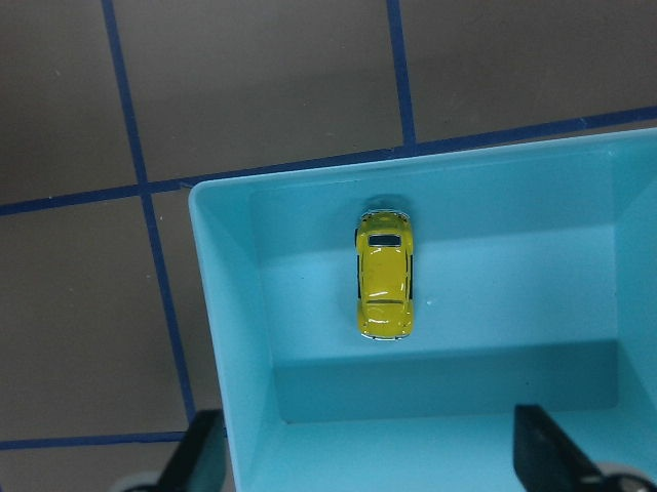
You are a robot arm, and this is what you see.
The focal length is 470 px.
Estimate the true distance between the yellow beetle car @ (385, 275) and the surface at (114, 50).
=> 30.7 cm.
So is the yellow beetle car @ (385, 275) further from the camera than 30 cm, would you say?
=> Yes.
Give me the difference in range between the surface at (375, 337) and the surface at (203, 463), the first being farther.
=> 28.4 cm.
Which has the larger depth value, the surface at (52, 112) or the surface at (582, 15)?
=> The surface at (52, 112).
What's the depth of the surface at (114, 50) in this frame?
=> 41.6 cm.
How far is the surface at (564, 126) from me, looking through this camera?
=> 37.7 cm.
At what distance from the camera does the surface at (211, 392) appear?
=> 45.4 cm.
